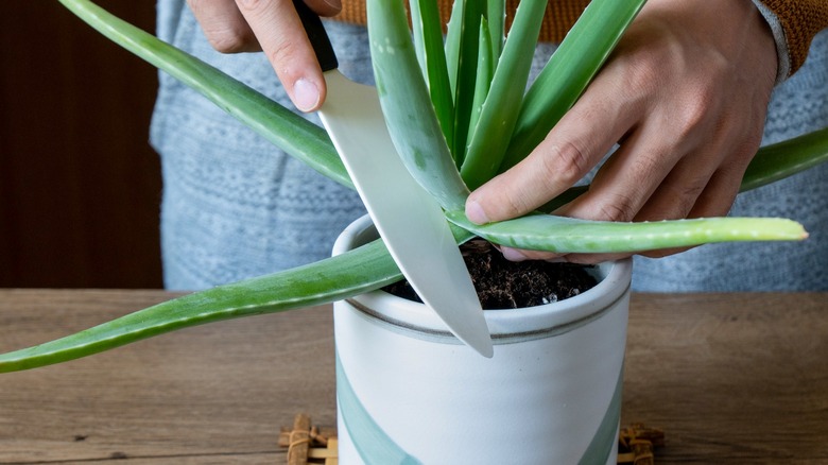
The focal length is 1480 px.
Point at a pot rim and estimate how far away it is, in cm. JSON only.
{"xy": [495, 319], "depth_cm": 63.6}
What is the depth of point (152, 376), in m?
0.89
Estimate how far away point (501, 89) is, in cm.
64.1
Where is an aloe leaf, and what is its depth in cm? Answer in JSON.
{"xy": [627, 234], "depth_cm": 58.5}
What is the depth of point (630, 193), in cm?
67.0
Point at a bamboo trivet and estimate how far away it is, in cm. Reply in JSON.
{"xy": [324, 445], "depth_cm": 83.8}
